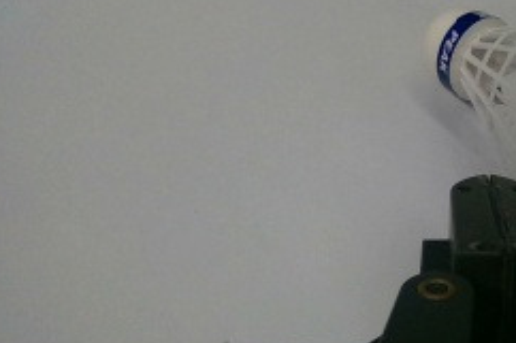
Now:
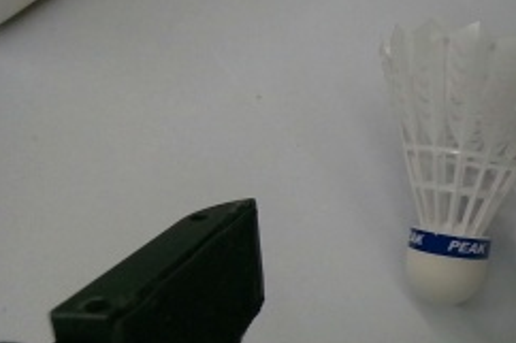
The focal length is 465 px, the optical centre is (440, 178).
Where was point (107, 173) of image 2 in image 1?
out of view
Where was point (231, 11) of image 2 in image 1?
out of view
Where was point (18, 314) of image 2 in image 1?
[15, 5]
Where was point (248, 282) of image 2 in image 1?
on the gripper
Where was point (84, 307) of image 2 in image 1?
on the gripper
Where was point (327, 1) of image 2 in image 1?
out of view
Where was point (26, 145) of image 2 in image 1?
out of view
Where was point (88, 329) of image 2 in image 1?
on the gripper
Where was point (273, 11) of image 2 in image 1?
out of view
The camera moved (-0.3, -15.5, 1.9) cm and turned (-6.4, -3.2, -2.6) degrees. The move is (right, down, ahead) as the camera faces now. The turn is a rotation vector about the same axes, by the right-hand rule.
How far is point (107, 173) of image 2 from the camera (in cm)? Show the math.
Same point in image 1: out of view, so can't triangulate
Depth by eye ≈ 19.2 cm
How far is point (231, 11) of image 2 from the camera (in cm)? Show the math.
Same point in image 1: out of view, so can't triangulate
Depth by eye ≈ 21.1 cm
